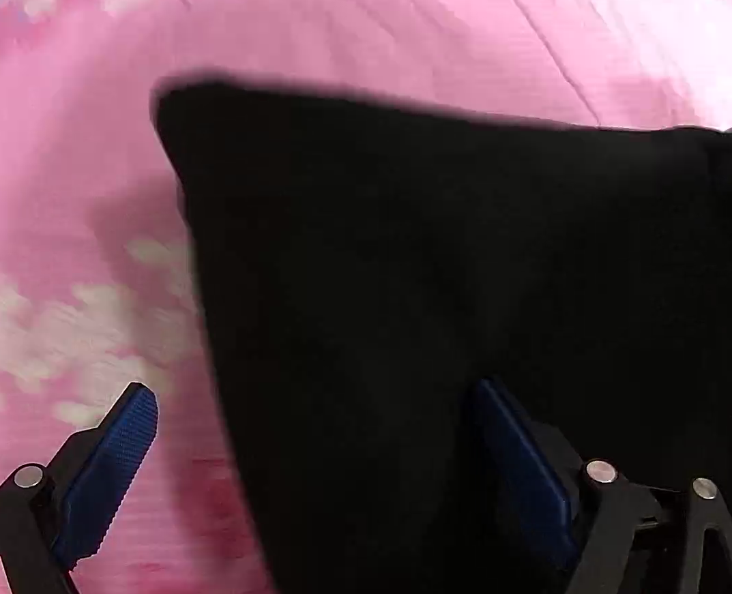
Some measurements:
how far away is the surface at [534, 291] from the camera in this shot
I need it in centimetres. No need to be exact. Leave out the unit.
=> 14
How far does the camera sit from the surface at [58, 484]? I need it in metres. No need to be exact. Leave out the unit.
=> 0.06
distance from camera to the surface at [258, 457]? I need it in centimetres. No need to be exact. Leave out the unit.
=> 12
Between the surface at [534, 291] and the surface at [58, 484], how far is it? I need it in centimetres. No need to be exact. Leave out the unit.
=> 15
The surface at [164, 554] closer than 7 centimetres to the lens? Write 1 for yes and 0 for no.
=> 0
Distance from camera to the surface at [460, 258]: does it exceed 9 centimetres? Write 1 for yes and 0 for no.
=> 1
